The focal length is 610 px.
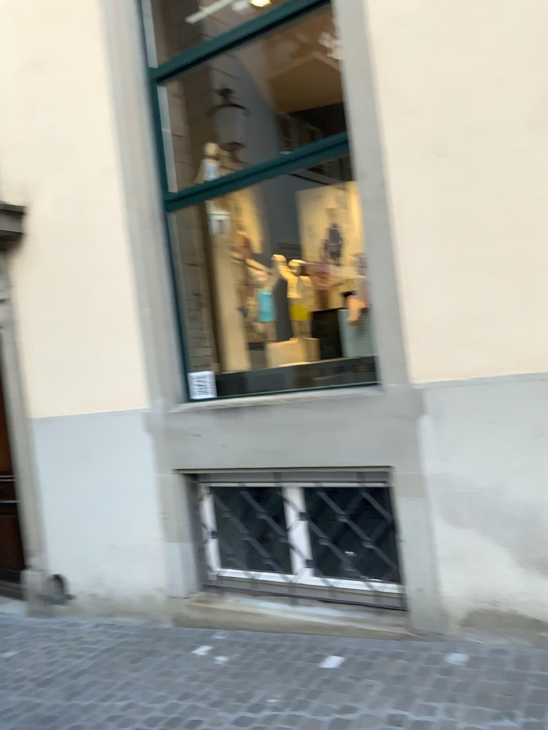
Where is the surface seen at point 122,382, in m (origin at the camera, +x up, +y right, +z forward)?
(-0.17, -1.04, 4.24)

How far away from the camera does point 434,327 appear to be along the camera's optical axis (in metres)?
2.99

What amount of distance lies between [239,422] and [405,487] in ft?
3.59

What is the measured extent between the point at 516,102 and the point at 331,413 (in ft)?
5.75

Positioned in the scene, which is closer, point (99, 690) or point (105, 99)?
point (99, 690)

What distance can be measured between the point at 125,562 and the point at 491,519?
103 inches

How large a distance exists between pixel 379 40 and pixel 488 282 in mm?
1360

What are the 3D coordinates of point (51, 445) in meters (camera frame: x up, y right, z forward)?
(-0.68, -1.71, 4.71)

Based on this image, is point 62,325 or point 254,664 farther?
point 62,325

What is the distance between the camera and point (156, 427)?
13.3 feet

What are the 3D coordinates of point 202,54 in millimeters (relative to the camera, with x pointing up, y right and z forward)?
(1964, -454, 3951)

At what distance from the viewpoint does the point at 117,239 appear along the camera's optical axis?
422cm

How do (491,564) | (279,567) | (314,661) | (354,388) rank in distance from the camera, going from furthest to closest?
(354,388), (279,567), (314,661), (491,564)

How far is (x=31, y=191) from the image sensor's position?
4691 mm

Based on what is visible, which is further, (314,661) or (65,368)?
(65,368)

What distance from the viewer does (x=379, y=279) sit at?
10.5ft

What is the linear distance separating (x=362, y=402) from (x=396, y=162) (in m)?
1.24

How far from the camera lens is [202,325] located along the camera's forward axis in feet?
15.0

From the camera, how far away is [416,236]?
9.89 feet

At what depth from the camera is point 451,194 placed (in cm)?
291

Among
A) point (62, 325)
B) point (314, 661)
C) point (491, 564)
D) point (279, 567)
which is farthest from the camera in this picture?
point (62, 325)

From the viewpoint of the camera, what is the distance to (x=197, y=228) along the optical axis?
4574mm

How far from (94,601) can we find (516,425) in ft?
10.8
